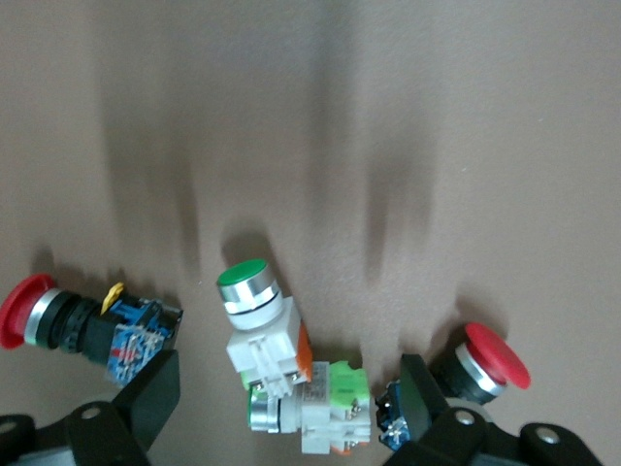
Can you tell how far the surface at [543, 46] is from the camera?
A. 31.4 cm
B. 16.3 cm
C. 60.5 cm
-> B
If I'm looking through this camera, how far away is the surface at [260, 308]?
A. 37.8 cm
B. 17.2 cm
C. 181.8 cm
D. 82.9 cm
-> B
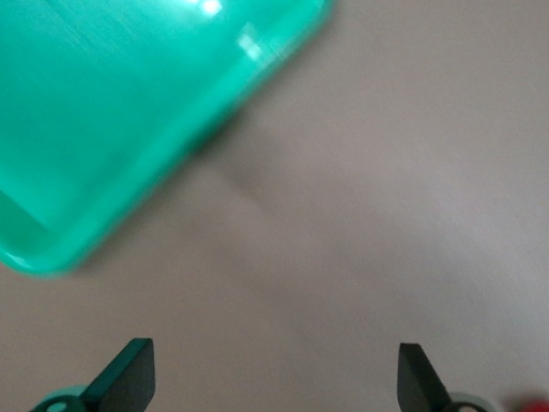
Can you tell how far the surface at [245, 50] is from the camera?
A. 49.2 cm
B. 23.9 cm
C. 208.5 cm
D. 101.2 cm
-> B
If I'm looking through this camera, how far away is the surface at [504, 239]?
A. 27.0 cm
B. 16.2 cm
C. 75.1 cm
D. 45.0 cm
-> A
